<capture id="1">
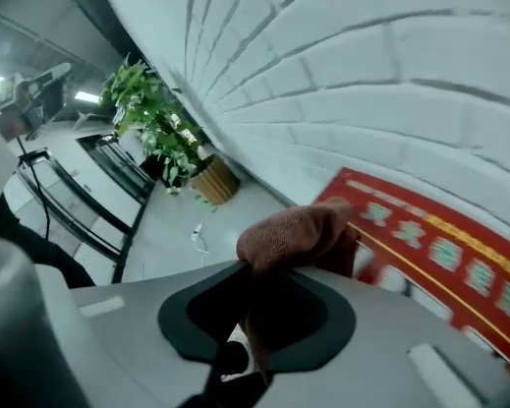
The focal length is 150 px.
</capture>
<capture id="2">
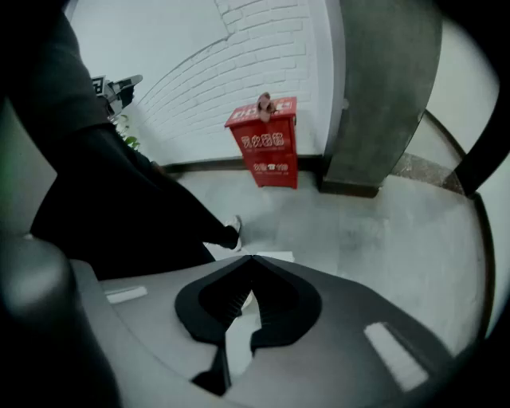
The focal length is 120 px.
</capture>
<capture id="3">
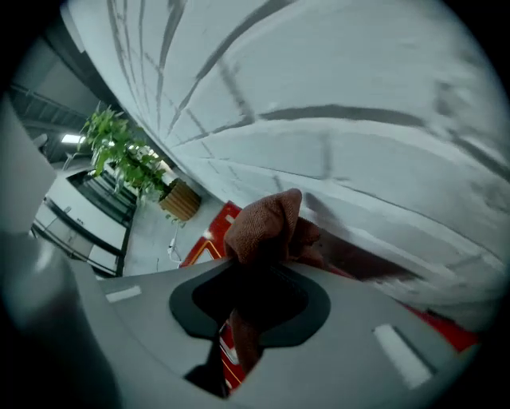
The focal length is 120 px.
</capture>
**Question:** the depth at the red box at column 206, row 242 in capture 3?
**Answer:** Around 16.7 centimetres

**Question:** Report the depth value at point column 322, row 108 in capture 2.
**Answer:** Around 51.7 centimetres

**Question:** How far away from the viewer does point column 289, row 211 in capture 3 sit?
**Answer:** Around 9.7 centimetres

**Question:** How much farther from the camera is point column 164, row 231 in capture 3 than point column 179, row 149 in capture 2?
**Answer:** 39.1 centimetres

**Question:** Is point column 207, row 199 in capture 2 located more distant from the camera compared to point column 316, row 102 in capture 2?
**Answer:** Yes

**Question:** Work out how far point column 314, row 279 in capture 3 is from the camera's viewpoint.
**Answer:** Around 6.5 centimetres

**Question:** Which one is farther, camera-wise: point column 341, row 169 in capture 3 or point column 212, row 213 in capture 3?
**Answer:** Point column 212, row 213 in capture 3

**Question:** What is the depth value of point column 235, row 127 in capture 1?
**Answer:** Around 66.8 centimetres

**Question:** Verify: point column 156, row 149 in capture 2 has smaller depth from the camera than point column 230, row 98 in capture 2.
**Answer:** No

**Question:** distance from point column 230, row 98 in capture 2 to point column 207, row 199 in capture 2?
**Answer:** Around 84.1 centimetres

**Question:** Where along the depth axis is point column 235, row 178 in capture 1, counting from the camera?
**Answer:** Around 145.6 centimetres

